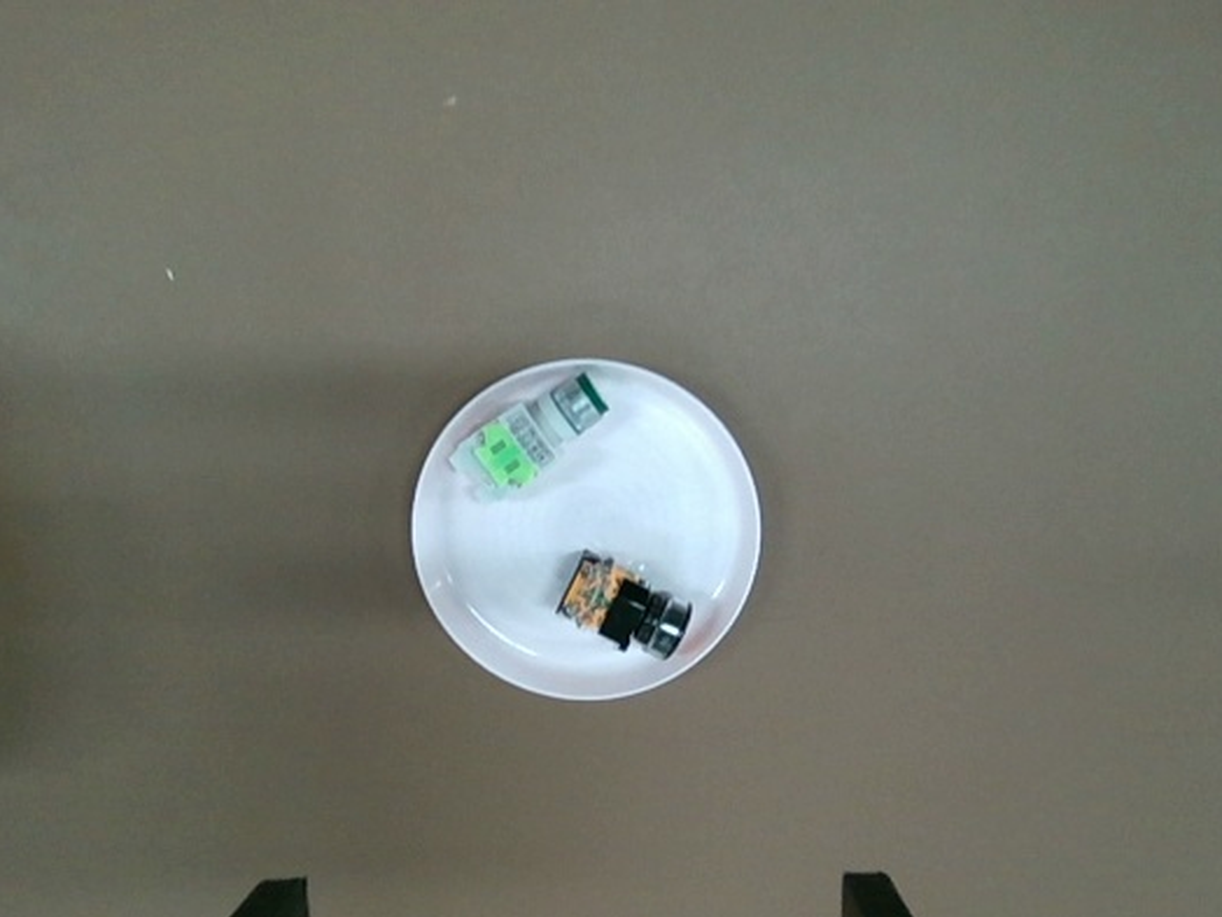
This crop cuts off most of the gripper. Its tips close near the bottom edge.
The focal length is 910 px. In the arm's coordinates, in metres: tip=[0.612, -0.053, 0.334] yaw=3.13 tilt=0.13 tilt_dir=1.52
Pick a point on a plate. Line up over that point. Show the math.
Plate: at (654, 491)
Where the gripper would land: (611, 520)
Error right in the picture ≈ 0.024 m
Error up in the picture ≈ 0.015 m
Picture right, in the arm's axes = (cos(yaw), sin(yaw)) = (cos(3.13), sin(3.13)) = (-1.000, 0.012)
Picture up, in the arm's axes = (-sin(yaw), cos(yaw)) = (-0.012, -1.000)
Move = error right × picture right + error up × picture up = 0.024 × (-1.000, 0.012) + 0.015 × (-0.012, -1.000) = (-0.024, -0.015) m
New position = tip + move = (0.612, -0.053) + (-0.024, -0.015) = (0.588, -0.068) m
Length of the move = √((-0.024)² + (-0.015)²) = 0.028 m
Lined up to begin with (within 0.02 m)? 0.028 ≥ 0.02, so no
